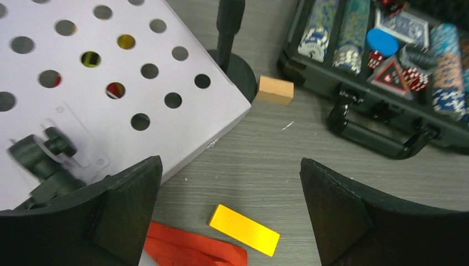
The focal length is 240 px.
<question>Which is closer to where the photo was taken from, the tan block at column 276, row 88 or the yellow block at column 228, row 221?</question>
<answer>the yellow block</answer>
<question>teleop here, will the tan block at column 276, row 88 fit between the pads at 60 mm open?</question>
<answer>yes</answer>
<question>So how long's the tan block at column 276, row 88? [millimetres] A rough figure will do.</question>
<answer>approx. 52 mm</answer>
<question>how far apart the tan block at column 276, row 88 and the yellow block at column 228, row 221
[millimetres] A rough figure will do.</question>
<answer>approx. 187 mm</answer>
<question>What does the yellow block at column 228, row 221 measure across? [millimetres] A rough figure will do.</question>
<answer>approx. 24 mm</answer>
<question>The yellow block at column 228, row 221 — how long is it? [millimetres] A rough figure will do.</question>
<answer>approx. 75 mm</answer>
